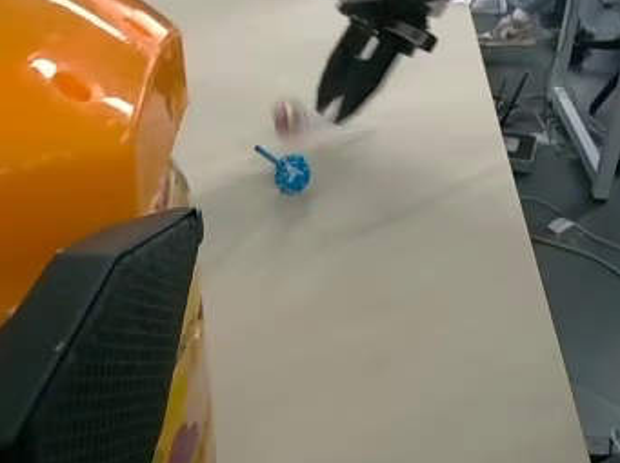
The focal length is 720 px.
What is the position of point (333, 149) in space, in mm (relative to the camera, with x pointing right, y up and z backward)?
(19, 63, -549)

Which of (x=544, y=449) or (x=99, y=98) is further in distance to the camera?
(x=544, y=449)

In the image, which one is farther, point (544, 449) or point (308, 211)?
point (308, 211)

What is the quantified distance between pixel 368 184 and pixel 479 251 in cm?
10.5

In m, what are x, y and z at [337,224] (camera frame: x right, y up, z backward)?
(0.018, 0.005, -0.468)

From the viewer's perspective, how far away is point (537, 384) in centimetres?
34.6

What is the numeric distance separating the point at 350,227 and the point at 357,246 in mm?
20

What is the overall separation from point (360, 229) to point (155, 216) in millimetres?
371

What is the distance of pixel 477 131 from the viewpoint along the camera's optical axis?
0.577 m

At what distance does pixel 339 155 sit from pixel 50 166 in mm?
451

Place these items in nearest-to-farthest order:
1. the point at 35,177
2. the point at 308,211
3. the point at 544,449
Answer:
1. the point at 35,177
2. the point at 544,449
3. the point at 308,211

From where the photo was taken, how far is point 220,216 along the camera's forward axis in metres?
0.473

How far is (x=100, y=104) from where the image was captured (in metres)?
0.109

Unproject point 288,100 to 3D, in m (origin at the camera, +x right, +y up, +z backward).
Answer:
(-0.018, 0.111, -0.609)

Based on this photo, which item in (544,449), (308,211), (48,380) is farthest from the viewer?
(308,211)

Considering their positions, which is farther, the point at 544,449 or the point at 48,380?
the point at 544,449

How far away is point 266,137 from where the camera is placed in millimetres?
563

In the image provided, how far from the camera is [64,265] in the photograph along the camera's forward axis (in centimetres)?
7.8

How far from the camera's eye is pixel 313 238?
1.488 feet

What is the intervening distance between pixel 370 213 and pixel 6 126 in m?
0.388

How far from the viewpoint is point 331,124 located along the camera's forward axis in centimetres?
58.1

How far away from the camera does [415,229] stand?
1.515 feet
